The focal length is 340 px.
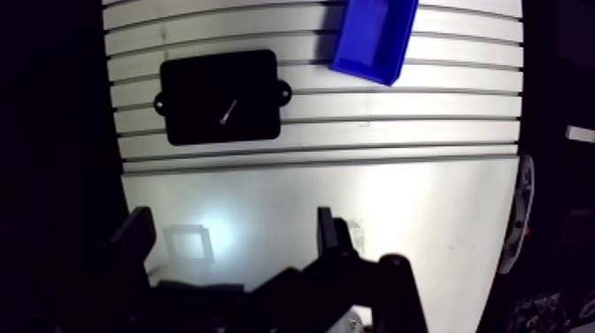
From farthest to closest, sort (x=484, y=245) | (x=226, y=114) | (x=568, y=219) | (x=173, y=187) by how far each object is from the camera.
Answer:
(x=568, y=219), (x=484, y=245), (x=173, y=187), (x=226, y=114)

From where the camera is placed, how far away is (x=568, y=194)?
1671 mm

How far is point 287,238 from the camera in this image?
2.090ft

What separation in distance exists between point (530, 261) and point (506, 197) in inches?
68.84

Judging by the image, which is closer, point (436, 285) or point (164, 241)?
point (164, 241)

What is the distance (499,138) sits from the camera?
0.58 m

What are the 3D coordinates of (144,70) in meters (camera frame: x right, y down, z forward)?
(-0.265, -0.187, 0.542)

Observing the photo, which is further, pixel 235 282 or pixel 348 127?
pixel 235 282

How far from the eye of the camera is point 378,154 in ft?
1.96

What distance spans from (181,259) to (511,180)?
701 mm

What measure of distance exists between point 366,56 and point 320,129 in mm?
150

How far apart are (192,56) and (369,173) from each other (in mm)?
372

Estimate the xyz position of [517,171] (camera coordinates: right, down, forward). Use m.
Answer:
(0.473, -0.009, 0.605)

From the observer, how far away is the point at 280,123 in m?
0.56

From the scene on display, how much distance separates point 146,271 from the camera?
0.66 meters

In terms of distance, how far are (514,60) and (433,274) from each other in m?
0.48

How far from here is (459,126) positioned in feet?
1.89

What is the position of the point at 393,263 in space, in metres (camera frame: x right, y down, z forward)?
(0.036, 0.032, 0.116)

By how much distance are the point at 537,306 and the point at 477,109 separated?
2.18m

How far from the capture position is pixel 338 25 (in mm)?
520

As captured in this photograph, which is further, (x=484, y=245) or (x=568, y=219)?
(x=568, y=219)

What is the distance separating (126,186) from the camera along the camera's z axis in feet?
1.98

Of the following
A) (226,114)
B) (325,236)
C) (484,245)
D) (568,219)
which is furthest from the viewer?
(568,219)
